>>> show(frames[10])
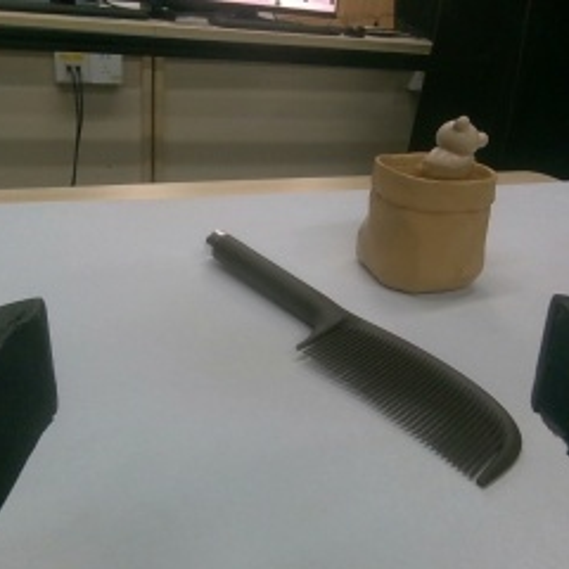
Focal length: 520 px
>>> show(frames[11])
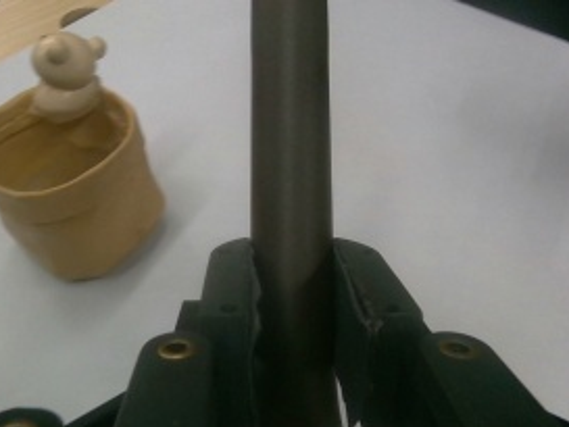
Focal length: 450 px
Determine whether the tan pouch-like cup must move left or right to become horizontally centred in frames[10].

left

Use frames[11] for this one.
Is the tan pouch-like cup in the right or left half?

left

